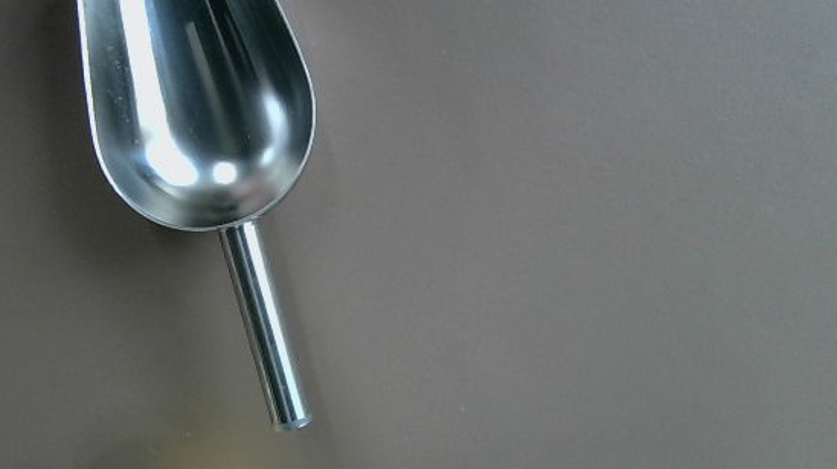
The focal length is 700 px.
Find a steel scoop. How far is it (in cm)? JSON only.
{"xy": [197, 79], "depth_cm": 31.7}
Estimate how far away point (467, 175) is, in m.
0.341
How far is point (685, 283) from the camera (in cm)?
35.0
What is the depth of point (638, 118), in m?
0.330
